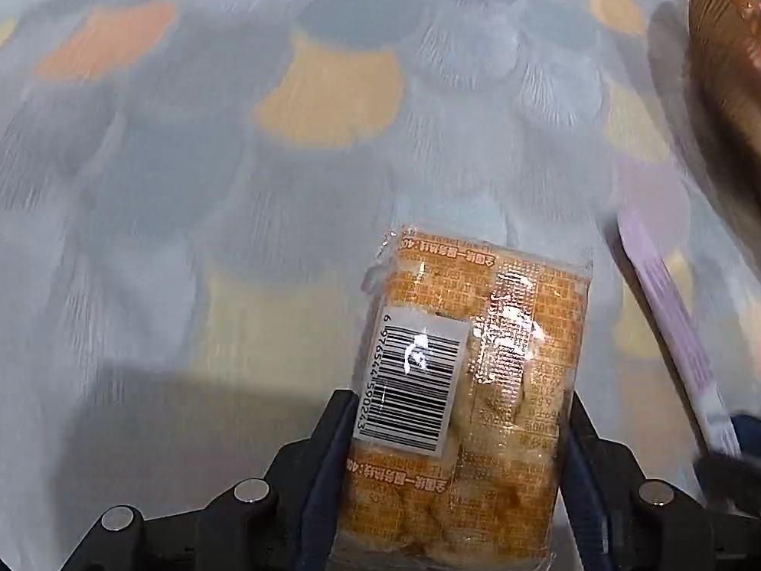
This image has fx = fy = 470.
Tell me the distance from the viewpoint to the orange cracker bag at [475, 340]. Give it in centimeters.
10.2 cm
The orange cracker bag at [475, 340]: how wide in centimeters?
4.4 cm
